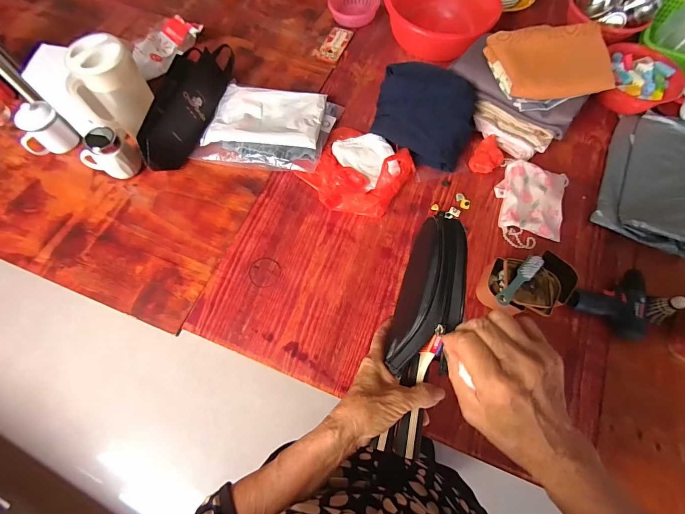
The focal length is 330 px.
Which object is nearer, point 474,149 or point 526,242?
point 526,242

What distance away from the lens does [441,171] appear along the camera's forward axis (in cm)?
90.0

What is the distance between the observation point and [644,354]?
72.6cm

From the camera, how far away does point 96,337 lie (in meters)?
1.279

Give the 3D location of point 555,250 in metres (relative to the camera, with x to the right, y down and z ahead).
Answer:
(0.529, -0.013, 0.810)

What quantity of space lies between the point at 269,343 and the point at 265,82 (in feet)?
2.589

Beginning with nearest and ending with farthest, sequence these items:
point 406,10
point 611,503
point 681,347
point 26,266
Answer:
point 611,503, point 681,347, point 26,266, point 406,10

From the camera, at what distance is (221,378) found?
119.1 cm

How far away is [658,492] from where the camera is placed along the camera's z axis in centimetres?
62.9

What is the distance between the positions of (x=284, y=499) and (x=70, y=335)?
1.437 meters

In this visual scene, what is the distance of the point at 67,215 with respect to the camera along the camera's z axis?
846 mm

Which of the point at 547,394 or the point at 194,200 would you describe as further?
the point at 194,200

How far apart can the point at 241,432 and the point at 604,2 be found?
177.7 centimetres

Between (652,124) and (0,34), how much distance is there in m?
2.039

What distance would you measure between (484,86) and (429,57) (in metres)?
0.288

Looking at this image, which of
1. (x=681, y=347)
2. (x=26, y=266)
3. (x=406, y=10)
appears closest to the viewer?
(x=681, y=347)

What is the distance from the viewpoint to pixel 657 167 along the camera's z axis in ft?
2.850

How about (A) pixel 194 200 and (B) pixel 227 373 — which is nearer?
(A) pixel 194 200

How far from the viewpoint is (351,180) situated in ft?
2.714

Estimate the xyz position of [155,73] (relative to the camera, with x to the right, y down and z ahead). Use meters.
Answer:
(-0.575, -0.562, 1.024)

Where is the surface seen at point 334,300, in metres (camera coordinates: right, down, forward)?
(-0.019, 0.102, 0.762)

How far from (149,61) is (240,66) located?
26.6 cm

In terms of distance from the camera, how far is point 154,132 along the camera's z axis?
2.657 feet
